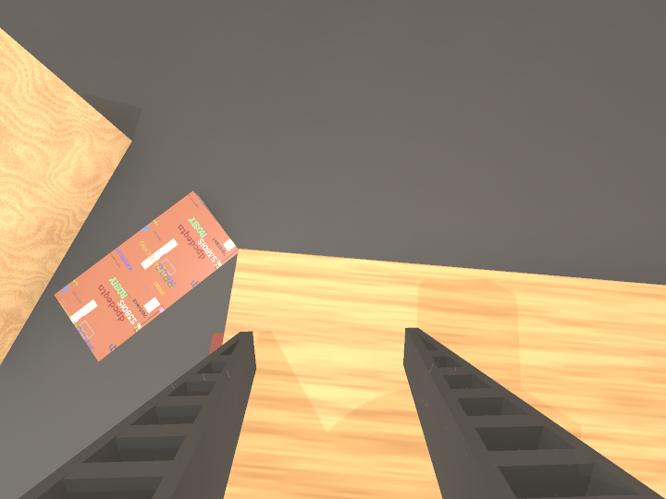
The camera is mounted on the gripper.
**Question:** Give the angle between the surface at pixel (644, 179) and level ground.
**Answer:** 0°

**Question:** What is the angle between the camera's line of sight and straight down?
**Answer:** 18°

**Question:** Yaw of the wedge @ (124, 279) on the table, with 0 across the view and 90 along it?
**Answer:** 39°

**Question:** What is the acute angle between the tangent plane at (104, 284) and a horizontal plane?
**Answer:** 10°

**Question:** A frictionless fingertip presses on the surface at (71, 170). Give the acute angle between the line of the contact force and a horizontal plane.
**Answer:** 0°

